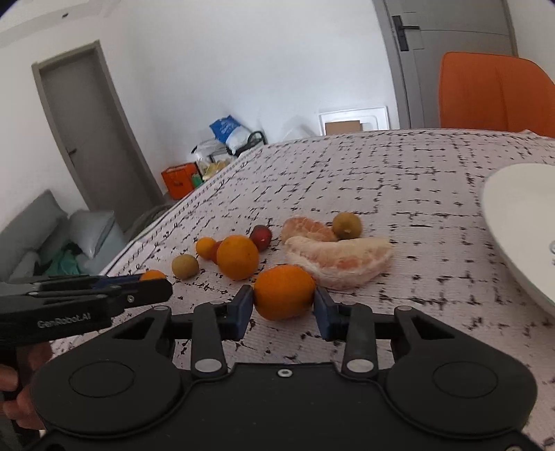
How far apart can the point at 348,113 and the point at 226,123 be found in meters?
0.910

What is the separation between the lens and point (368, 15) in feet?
3.547

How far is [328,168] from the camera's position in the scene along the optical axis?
1.181ft

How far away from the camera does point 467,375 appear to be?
4.4 cm

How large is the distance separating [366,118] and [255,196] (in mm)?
1453

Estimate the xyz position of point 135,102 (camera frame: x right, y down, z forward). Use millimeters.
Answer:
(-1563, -1332, 2134)

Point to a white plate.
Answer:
(520,226)

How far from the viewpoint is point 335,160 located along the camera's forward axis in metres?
0.382

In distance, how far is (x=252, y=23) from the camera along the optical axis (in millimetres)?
1360

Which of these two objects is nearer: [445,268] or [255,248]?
[445,268]

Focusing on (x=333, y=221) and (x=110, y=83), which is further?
(x=110, y=83)

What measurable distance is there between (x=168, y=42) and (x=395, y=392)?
2.495 m

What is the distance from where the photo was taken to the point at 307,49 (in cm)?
137.5

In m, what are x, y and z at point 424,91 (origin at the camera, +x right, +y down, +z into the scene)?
(0.837, -0.835, 1.237)

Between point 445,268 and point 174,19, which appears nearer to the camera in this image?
point 445,268

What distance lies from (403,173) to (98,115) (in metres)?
2.784

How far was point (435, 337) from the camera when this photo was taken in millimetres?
70

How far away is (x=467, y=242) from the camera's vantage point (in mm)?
177
